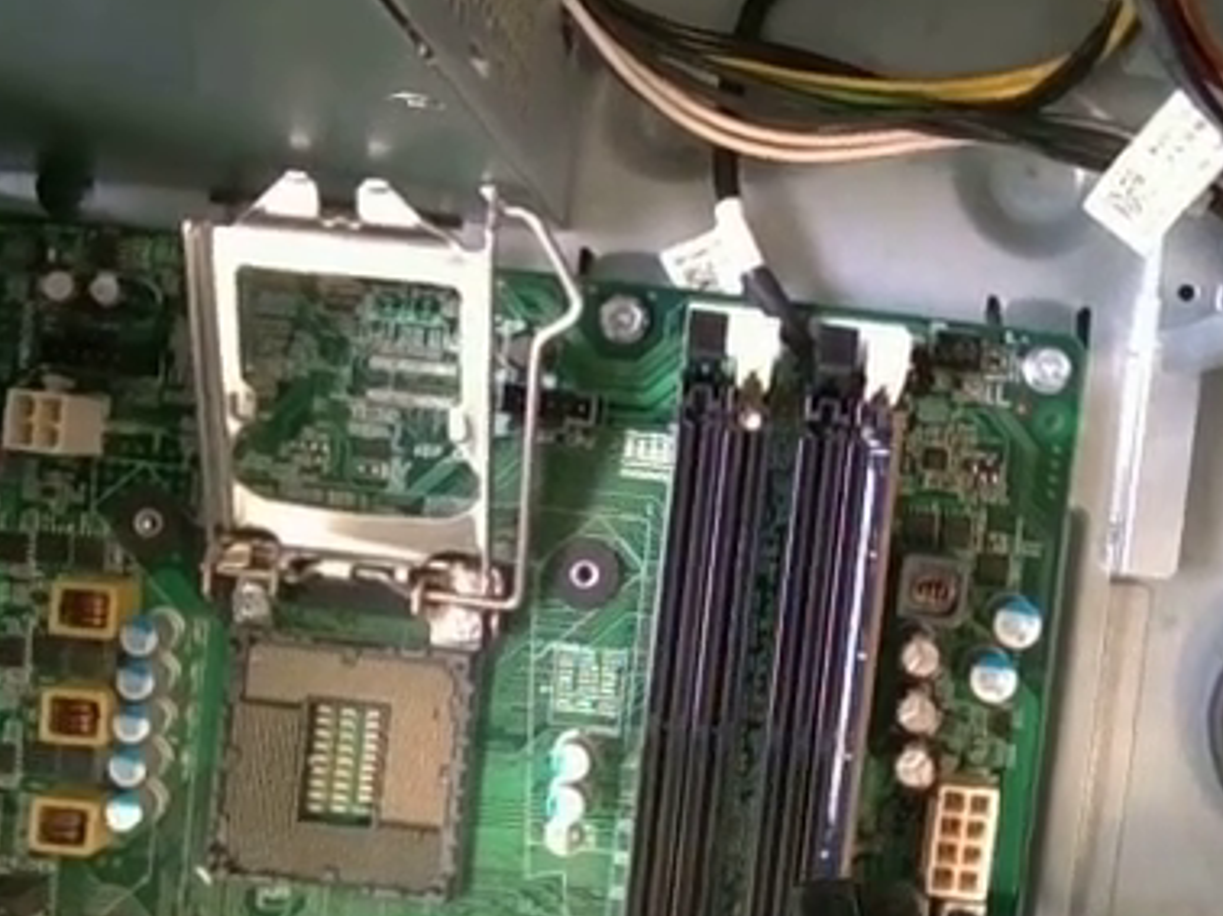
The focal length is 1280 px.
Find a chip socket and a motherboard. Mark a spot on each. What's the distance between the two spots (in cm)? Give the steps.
Chip socket: at (347, 739), depth ≈ 21.7 cm
Motherboard: at (318, 648), depth ≈ 21.4 cm
Gap in the image plane ≈ 1.6 cm
Depth gap = 21.7 - 21.4 = 0.3 cm
Total distance = √(gap in the image plane² + depth gap²) = √(1.6² + 0.3²) = 1.6 cm
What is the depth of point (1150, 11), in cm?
16.9
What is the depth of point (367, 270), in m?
0.194
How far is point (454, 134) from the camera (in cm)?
16.1
